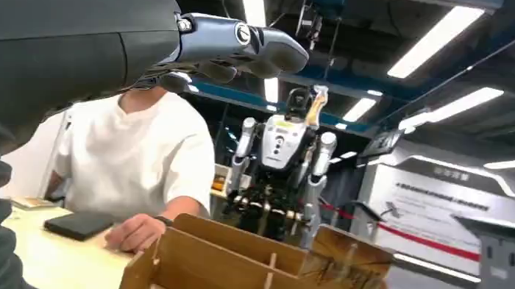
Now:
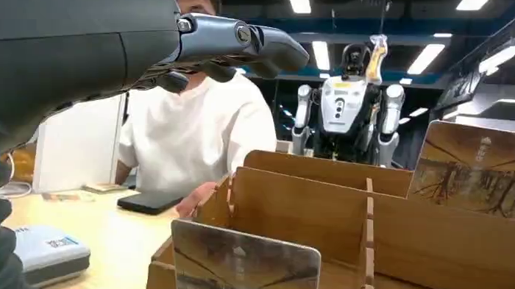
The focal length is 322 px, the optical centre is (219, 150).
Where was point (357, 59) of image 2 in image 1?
[300, 102]
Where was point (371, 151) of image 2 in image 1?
[301, 188]
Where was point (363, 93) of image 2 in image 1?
[301, 135]
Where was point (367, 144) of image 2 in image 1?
[298, 182]
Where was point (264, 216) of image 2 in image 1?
[183, 274]
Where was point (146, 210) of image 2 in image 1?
[74, 235]
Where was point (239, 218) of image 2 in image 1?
[161, 272]
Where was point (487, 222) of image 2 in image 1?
out of view
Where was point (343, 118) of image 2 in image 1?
[280, 155]
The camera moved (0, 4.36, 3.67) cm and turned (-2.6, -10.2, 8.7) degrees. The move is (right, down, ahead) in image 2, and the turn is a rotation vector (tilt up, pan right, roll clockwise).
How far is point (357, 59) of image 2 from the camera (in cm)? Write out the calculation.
Same point in image 1: (300, 102)
Lens distortion: small
Corrected for the turn = (300, 102) rotated by (2.6, 10.2, -8.7) degrees = (355, 66)
Shift in y = 66 - 59 = 7 px, too small to triangulate
Estimated depth ~ 202.4 cm
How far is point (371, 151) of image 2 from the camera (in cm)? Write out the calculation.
Same point in image 1: (301, 188)
Lens distortion: small
Corrected for the turn = (301, 188) rotated by (2.6, 10.2, -8.7) degrees = (369, 157)
Shift in y = 157 - 151 = 6 px, too small to triangulate
Estimated depth ~ 189.3 cm
